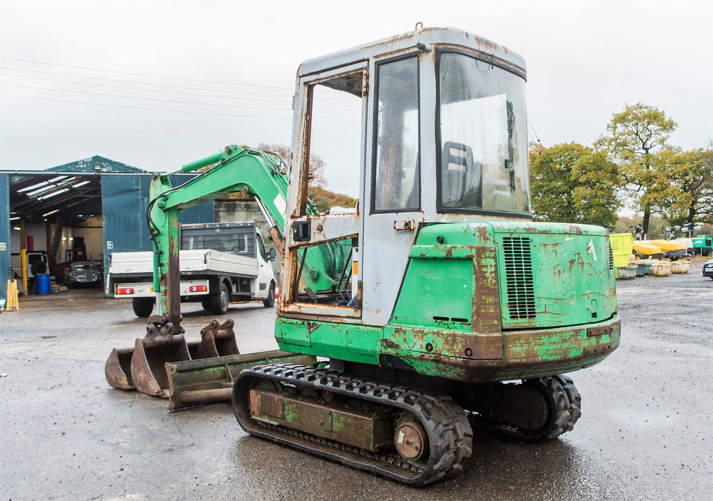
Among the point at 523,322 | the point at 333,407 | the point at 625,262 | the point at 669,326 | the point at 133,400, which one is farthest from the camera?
the point at 625,262

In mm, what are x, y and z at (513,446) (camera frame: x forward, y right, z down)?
(5039, 1308, 1633)

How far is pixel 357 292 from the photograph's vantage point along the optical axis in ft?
14.7

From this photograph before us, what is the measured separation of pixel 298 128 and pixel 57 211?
36.5 metres

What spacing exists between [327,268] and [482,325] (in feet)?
5.94

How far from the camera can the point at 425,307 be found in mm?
4020

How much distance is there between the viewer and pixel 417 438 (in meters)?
4.09

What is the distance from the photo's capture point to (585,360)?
165 inches

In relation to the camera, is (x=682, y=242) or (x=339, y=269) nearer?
(x=339, y=269)

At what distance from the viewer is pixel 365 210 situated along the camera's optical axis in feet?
14.5

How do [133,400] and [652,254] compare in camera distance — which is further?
[652,254]

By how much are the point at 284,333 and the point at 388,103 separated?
200 centimetres

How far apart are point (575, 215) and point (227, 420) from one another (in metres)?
48.9

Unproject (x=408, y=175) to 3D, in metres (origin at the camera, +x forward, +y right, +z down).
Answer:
(4.28, 0.37, -0.53)

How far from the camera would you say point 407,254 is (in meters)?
4.17

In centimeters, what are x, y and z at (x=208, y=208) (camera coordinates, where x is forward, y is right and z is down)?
(2883, -704, -201)

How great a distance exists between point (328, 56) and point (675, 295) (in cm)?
1749

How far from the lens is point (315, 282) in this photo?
5164 millimetres

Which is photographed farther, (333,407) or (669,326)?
(669,326)

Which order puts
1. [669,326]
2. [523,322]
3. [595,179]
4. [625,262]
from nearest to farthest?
[523,322], [669,326], [625,262], [595,179]

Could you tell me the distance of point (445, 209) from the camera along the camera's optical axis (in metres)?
4.14

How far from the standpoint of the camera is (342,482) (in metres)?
4.26

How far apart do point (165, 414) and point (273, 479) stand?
2.35m
